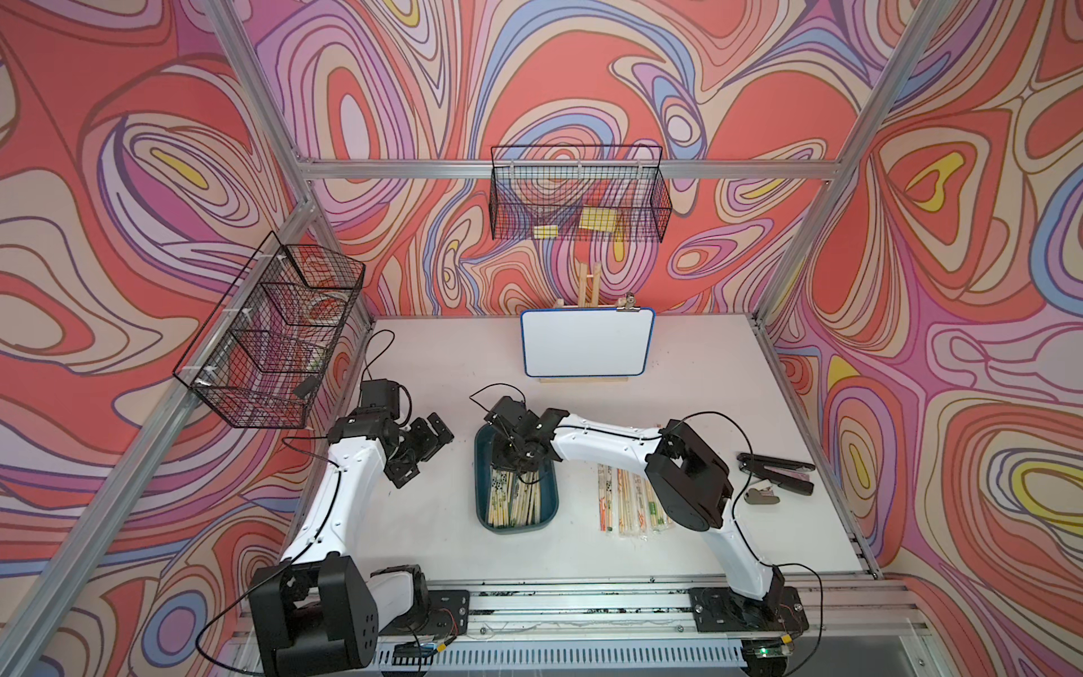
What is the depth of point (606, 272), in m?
1.156
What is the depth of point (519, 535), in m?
0.846
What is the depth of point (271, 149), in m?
0.845
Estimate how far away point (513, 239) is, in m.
1.079
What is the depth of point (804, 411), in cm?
107.3
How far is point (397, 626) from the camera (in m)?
0.684
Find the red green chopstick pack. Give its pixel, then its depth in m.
(625, 484), 0.902 m
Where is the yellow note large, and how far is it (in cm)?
(593, 218), 91.3 cm
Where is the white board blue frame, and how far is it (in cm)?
(573, 342), 96.4 cm
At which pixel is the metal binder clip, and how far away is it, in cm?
(626, 304), 88.3 cm
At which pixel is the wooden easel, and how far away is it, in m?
(582, 304), 0.916 m
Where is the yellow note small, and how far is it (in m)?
(540, 232), 0.844 m
